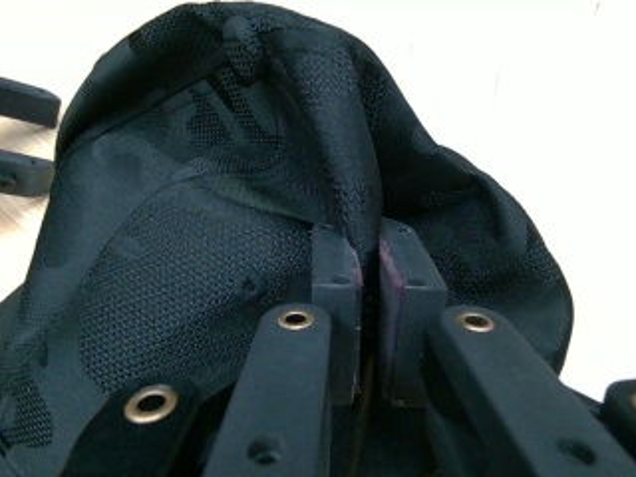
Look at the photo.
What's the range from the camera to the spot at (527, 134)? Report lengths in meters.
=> Roughly 0.237 meters from the viewpoint.
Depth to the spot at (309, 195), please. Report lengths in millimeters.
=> 100 millimeters, roughly.
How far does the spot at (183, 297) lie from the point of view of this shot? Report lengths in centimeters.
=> It's 9.2 centimeters away.
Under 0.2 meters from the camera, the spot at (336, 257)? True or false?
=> true
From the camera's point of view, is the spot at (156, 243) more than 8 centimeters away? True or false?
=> true
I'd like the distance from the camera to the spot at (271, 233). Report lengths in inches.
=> It's 3.9 inches away.
